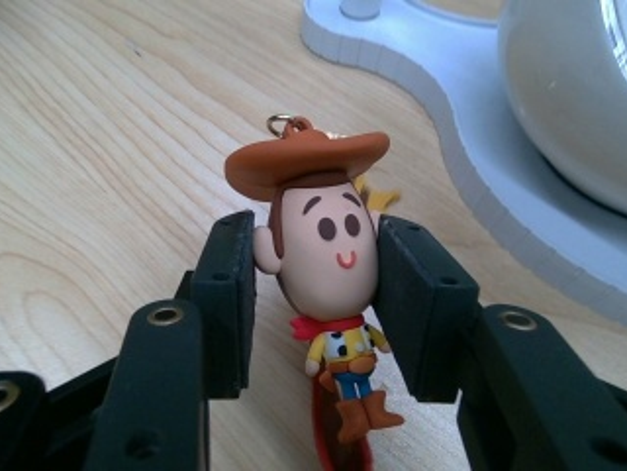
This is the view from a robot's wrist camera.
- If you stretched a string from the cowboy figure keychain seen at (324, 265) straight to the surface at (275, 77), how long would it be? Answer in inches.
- My estimate is 5.6 inches.
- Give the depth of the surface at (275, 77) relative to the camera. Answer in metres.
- That's 0.206 metres.
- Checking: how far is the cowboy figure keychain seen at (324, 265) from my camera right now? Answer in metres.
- Estimated at 0.092 metres.
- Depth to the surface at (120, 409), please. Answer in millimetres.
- Around 50 millimetres.
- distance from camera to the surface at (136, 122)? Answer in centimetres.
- It's roughly 18.4 centimetres from the lens.
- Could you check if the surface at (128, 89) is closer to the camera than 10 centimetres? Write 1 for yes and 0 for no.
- 0
